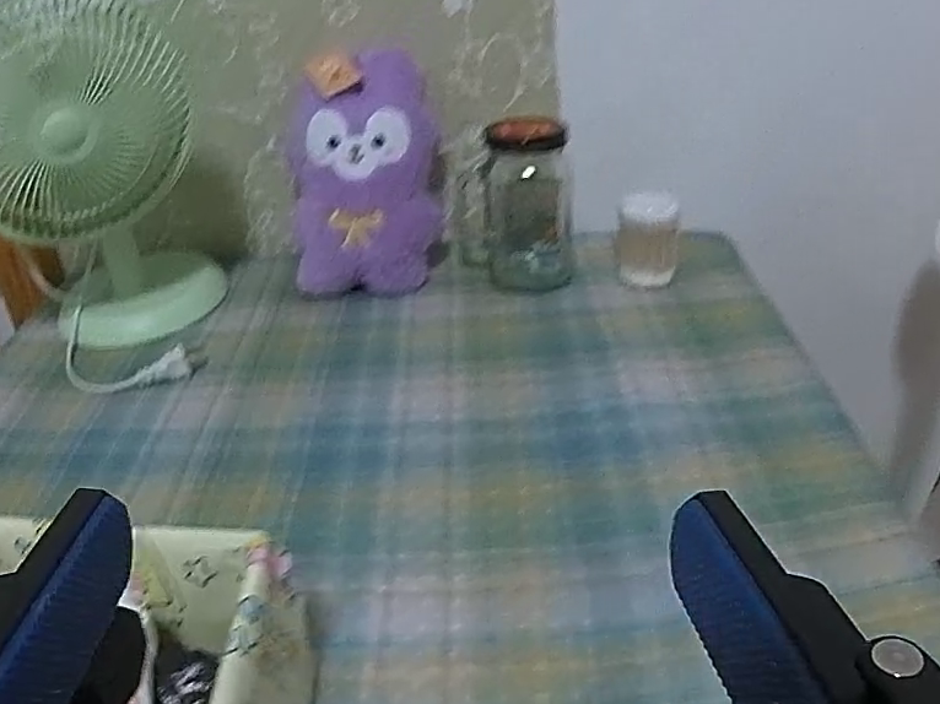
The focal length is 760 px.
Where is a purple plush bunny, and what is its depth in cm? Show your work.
Location: (367, 145)
Endpoints: (359, 54), (371, 291)
Apparent size = sqrt((371 - 359)**2 + (291 - 54)**2) = 237 px
Physical size ~ 21.7 cm
Distance from the camera = focal length * physical size / apparent size = 760 * 21.7 / 237 = 69.6 cm
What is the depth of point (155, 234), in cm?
78.8
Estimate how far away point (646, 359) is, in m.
0.543
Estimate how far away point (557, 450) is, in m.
0.464
